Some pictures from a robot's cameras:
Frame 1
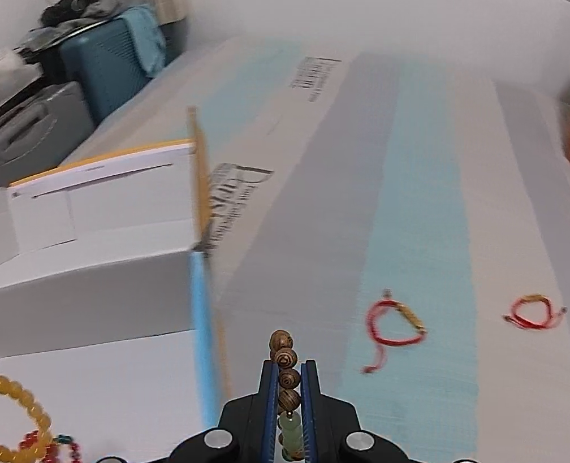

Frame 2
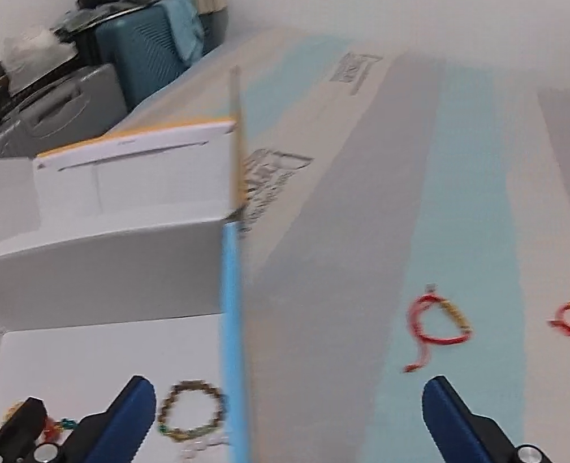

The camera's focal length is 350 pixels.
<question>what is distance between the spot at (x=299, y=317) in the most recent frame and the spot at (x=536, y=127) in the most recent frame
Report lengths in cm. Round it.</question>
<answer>Just about 78 cm.</answer>
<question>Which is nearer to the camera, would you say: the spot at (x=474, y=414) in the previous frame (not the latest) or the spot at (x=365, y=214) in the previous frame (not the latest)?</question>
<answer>The closer one is the spot at (x=474, y=414) in the previous frame (not the latest).</answer>
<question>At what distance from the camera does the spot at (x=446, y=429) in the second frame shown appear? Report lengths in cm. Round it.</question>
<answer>It's roughly 8 cm from the lens.</answer>
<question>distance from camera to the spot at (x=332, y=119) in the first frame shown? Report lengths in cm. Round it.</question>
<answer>73 cm or so.</answer>
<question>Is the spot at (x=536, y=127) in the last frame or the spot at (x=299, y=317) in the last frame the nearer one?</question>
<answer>The spot at (x=299, y=317) in the last frame is closer to the camera.</answer>
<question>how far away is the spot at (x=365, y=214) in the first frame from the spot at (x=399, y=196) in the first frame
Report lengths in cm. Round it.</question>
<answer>I'd say 8 cm.</answer>
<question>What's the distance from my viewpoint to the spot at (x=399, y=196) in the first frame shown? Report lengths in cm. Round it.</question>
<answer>Roughly 53 cm from the viewpoint.</answer>
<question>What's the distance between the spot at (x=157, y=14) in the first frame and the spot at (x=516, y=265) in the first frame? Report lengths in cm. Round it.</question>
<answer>Close to 121 cm.</answer>
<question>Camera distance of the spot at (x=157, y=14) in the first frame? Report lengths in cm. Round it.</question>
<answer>Roughly 95 cm.</answer>
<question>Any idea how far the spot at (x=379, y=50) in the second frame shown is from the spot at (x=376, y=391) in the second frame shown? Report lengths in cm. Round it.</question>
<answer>They're about 100 cm apart.</answer>
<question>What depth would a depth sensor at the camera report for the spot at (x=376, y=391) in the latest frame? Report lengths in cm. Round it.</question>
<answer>Looks like 27 cm.</answer>
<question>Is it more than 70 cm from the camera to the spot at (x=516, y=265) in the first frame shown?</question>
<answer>no</answer>
